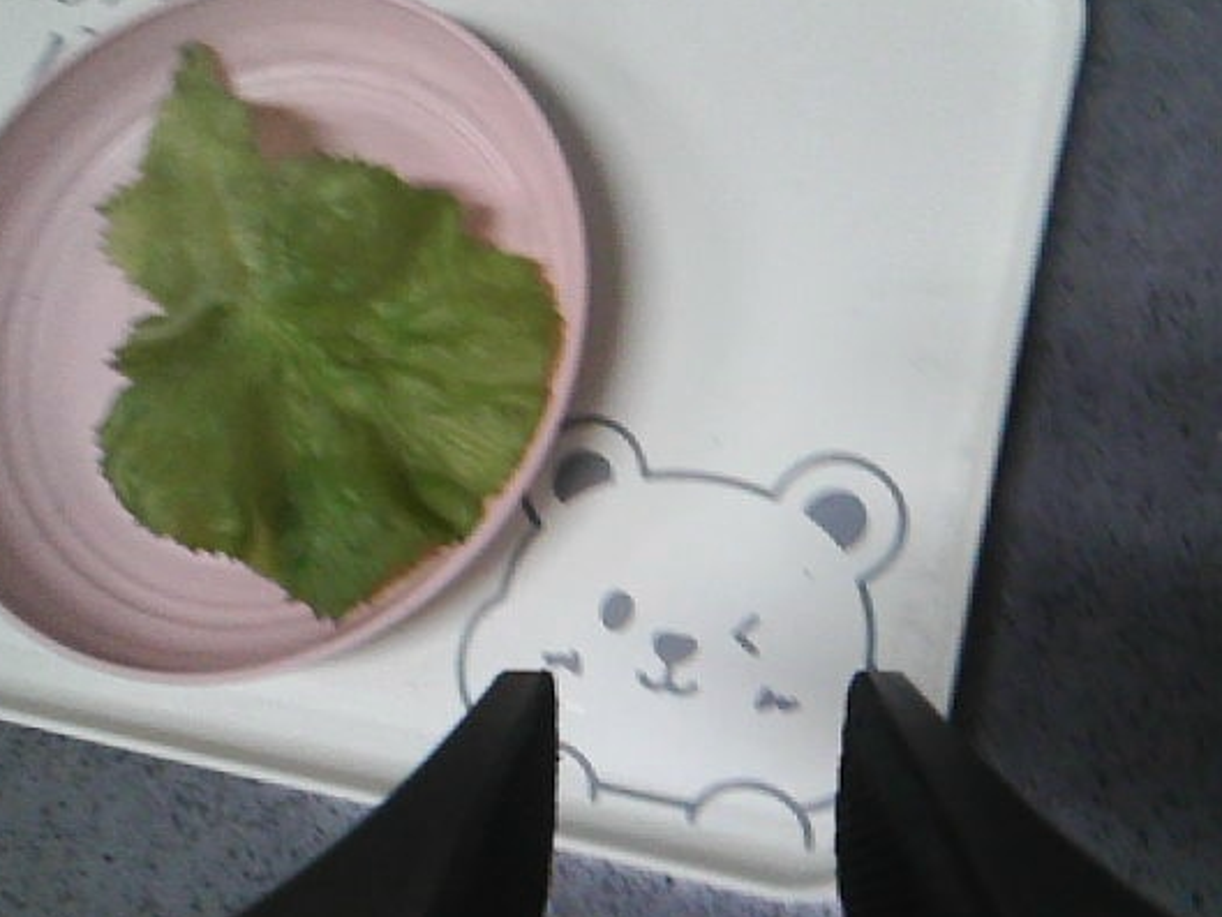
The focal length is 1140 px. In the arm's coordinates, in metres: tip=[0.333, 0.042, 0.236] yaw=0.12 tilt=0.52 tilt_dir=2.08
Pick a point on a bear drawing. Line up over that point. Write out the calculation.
Bear drawing: at (696, 610)
Going straight down, the gripper lands at: (833, 663)
Gap right in the image ≈ -0.036 m
Gap up in the image ≈ 0.012 m
Image right, in the arm's axes = (cos(yaw), sin(yaw)) = (cos(0.12), sin(0.12)) = (0.993, 0.120)
Image up, in the arm's axes = (-sin(yaw), cos(yaw)) = (-0.120, 0.993)
Move = gap right × image right + gap up × image up = -0.036 × (0.993, 0.120) + 0.012 × (-0.120, 0.993) = (-0.037, 0.008) m
New position = tip + move = (0.333, 0.042) + (-0.037, 0.008) = (0.296, 0.050) m
Length of the move = √((-0.037)² + 0.008²) = 0.038 m
Lined up to begin with (within 0.02 m)? 0.038 ≥ 0.02, so no
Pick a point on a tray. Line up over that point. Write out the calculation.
Tray: at (809, 142)
Going straight down, the gripper lands at: (833, 663)
Gap right in the image ≈ -0.007 m
Gap up in the image ≈ 0.139 m
Image right, in the arm's axes = (cos(yaw), sin(yaw)) = (cos(0.12), sin(0.12)) = (0.993, 0.120)
Image up, in the arm's axes = (-sin(yaw), cos(yaw)) = (-0.120, 0.993)
Move = gap right × image right + gap up × image up = -0.007 × (0.993, 0.120) + 0.139 × (-0.120, 0.993) = (-0.024, 0.137) m
New position = tip + move = (0.333, 0.042) + (-0.024, 0.137) = (0.309, 0.179) m
Length of the move = √((-0.024)² + 0.137²) = 0.139 m
Lined up to begin with (within 0.02 m)? 0.139 ≥ 0.02, so no
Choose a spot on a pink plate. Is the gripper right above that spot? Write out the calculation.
Pink plate: at (352, 68)
Going straight down, the gripper lands at: (833, 663)
Gap right in the image ≈ -0.145 m
Gap up in the image ≈ 0.172 m
Image right, in the arm's axes = (cos(yaw), sin(yaw)) = (cos(0.12), sin(0.12)) = (0.993, 0.120)
Image up, in the arm's axes = (-sin(yaw), cos(yaw)) = (-0.120, 0.993)
Move = gap right × image right + gap up × image up = -0.145 × (0.993, 0.120) + 0.172 × (-0.120, 0.993) = (-0.165, 0.153) m
New position = tip + move = (0.333, 0.042) + (-0.165, 0.153) = (0.168, 0.195) m
Length of the move = √((-0.165)² + 0.153²) = 0.225 m
Lined up (within 0.02 m)? 0.225 ≥ 0.02, so no
